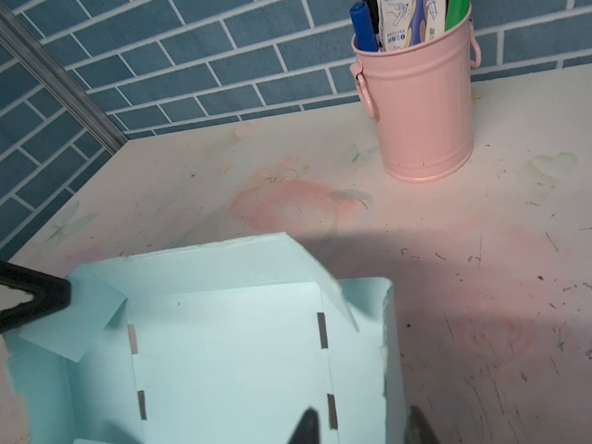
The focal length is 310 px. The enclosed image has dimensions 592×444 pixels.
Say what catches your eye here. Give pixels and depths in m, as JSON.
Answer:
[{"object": "pink pen cup", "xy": [424, 113], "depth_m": 0.248}, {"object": "paper box", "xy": [232, 363], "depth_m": 0.200}]

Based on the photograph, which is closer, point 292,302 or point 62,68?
point 292,302

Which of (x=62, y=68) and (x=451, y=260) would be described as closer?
(x=451, y=260)

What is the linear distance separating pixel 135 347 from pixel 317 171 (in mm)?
245

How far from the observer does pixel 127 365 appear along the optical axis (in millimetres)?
232

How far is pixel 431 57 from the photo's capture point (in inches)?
8.73

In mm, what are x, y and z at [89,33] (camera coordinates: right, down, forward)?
(-316, -278, 598)

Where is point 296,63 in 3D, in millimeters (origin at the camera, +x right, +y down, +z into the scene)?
(7, -211, 472)

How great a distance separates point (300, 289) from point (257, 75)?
0.419m

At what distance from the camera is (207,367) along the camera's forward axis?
207 mm

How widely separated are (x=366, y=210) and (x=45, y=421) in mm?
264

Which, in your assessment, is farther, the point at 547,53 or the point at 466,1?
the point at 547,53

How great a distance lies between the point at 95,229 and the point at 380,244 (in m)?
0.447

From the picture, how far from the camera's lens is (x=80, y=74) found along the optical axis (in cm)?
67.9

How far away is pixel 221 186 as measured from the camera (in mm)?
459

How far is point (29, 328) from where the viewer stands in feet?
0.671

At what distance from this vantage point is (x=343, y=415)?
6.44 inches

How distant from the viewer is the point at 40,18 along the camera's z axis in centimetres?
61.7
